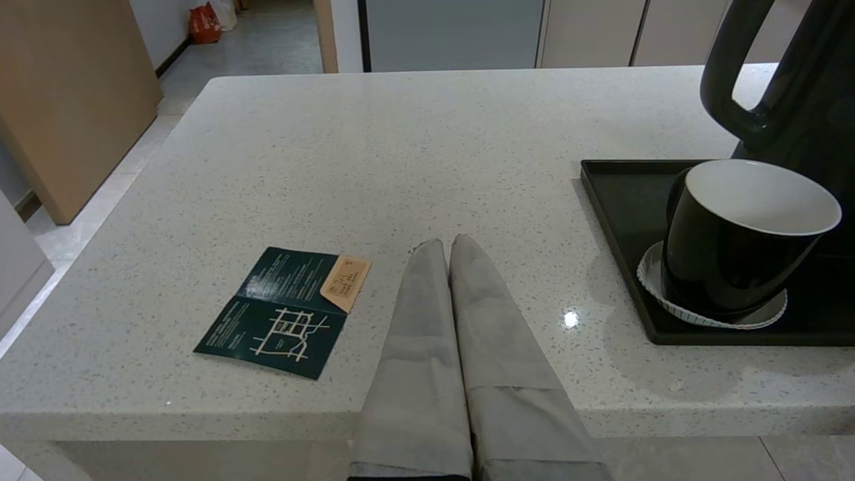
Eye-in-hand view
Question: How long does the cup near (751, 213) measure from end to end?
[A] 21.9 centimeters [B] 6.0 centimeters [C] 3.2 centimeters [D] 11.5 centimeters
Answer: [D]

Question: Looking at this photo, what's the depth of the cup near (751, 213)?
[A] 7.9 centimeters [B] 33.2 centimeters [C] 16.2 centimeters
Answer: [B]

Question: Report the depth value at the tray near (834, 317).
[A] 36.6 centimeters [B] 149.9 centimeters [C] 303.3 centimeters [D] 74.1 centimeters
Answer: [A]

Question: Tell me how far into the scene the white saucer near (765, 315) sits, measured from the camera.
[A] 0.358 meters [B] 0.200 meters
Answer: [A]

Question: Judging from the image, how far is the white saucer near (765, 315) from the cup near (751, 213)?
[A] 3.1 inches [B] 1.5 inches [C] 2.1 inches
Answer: [A]

